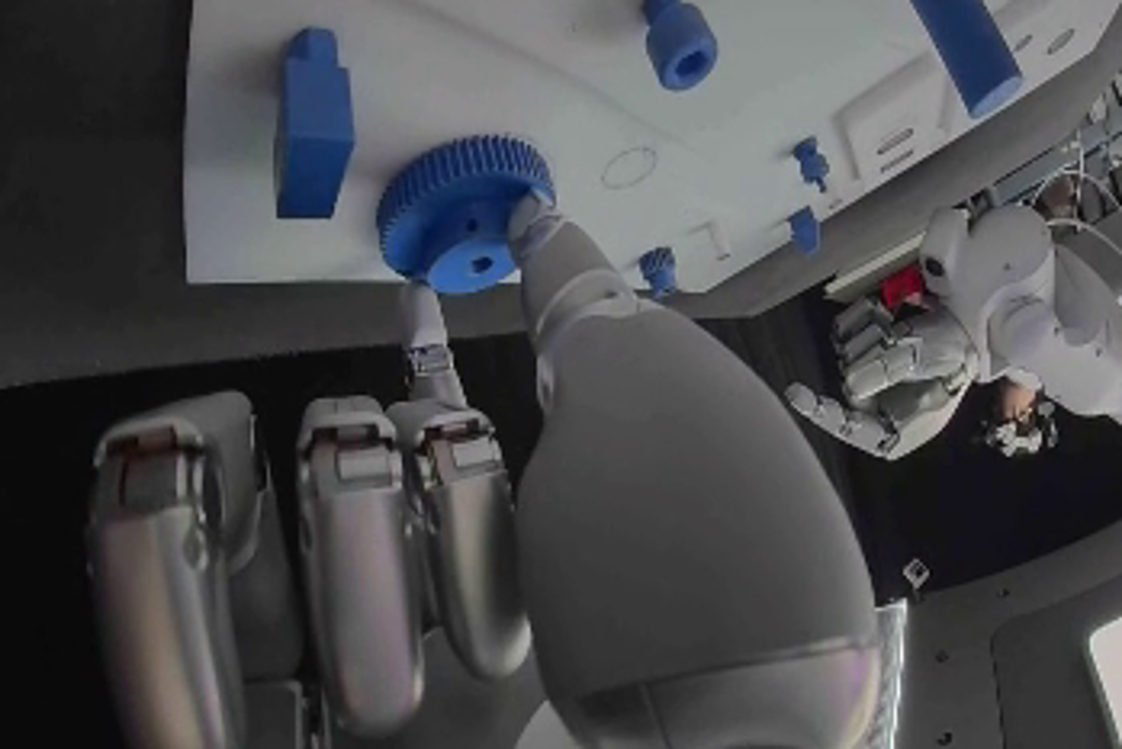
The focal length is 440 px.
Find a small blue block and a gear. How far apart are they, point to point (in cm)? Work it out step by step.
Small blue block: pixel (310, 120), depth ≈ 6.8 cm
Gear: pixel (464, 207), depth ≈ 13.0 cm
Difference in the image plane ≈ 1.8 cm
Depth difference = 13.0 − 6.8 = 6.2 cm
Distance = √(difference in the image plane² + depth difference²) = √(1.8² + 6.2²) = 6.5 cm
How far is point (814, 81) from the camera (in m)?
0.14
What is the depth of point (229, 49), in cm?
6.7
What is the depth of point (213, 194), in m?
0.10
